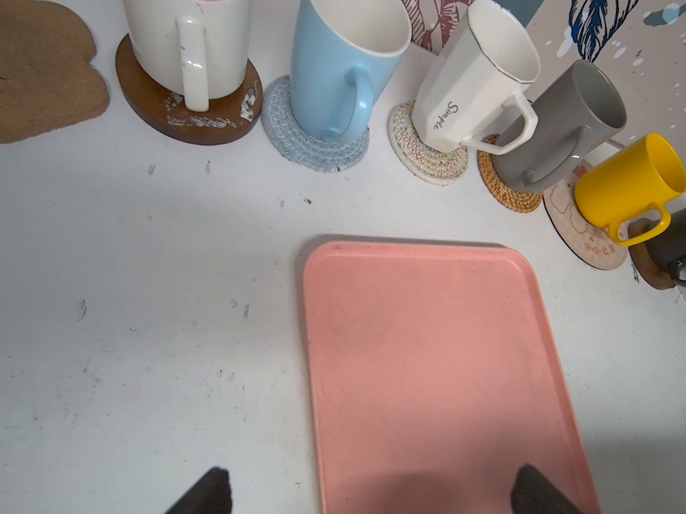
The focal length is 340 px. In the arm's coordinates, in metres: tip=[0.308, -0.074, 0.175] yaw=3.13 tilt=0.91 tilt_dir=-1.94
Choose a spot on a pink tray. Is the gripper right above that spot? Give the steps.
Pink tray: pixel (442, 405)
Going straight down, the gripper lands at: (269, 451)
Offset right in the picture ≈ 0.146 m
Offset up in the picture ≈ 0.031 m
Picture right, in the arm's axes = (cos(yaw), sin(yaw)) = (cos(3.13), sin(3.13)) = (-1.000, 0.012)
Picture up, in the arm's axes = (-sin(yaw), cos(yaw)) = (-0.012, -1.000)
Move = offset right · picture right + offset up · picture up = 0.146 · (-1.000, 0.012) + 0.031 · (-0.012, -1.000) = (-0.146, -0.029) m
Goal = tip + move = (0.308, -0.074) + (-0.146, -0.029) = (0.162, -0.103) m
Length of the move = √((-0.146)² + (-0.029)²) = 0.149 m
Lined up (within 0.02 m)? 0.149 ≥ 0.02, so no
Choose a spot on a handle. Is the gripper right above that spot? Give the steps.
Handle: pixel (191, 29)
Going straight down, the gripper lands at: (269, 451)
Offset right in the picture ≈ -0.084 m
Offset up in the picture ≈ 0.232 m
Picture right, in the arm's axes = (cos(yaw), sin(yaw)) = (cos(3.13), sin(3.13)) = (-1.000, 0.012)
Picture up, in the arm's axes = (-sin(yaw), cos(yaw)) = (-0.012, -1.000)
Move = offset right · picture right + offset up · picture up = -0.084 · (-1.000, 0.012) + 0.232 · (-0.012, -1.000) = (0.081, -0.233) m
Goal = tip + move = (0.308, -0.074) + (0.081, -0.233) = (0.389, -0.307) m
Length of the move = √(0.081² + (-0.233)²) = 0.247 m
Lined up (within 0.02 m)? 0.247 ≥ 0.02, so no
